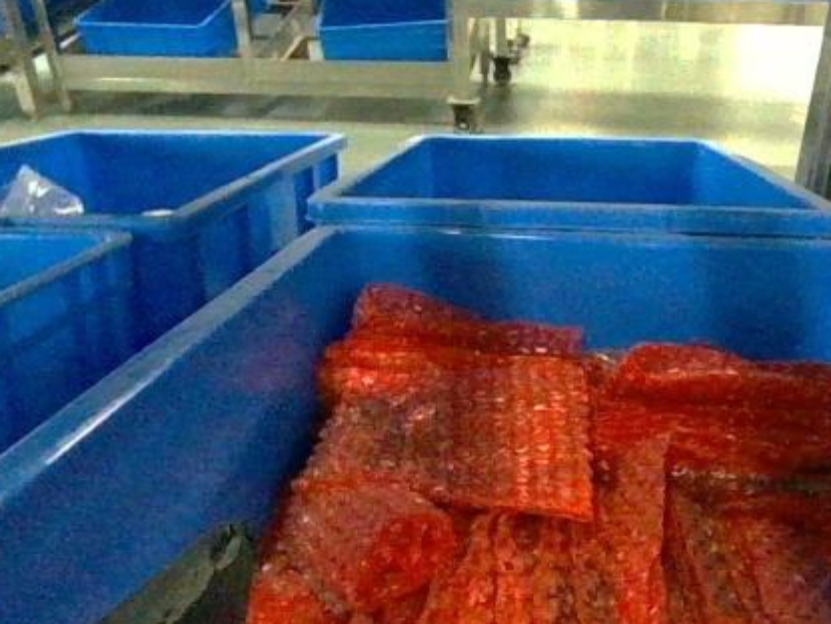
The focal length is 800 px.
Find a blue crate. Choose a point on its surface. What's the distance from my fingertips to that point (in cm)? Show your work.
Where the fingertips would meet: at (569, 545), depth ~ 10.1 cm
Blue crate: at (442, 181), depth ~ 93.9 cm
Forward = object depth - fingertip depth = 93.9 - 10.1 = 83.8 cm
Right of the fingertips ~ -7.4 cm
Down from the fingertips ~ -23.8 cm
Straight-line distance = sqrt(forward**2 + right**2 + down**2) = sqrt(83.8**2 + (-7.4)**2 + (-23.8)**2) = 87.4 cm
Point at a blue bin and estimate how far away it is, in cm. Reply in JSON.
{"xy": [208, 205], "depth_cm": 58.2}
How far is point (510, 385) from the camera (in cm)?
43.0
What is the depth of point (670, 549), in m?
0.35
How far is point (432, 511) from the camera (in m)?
0.32
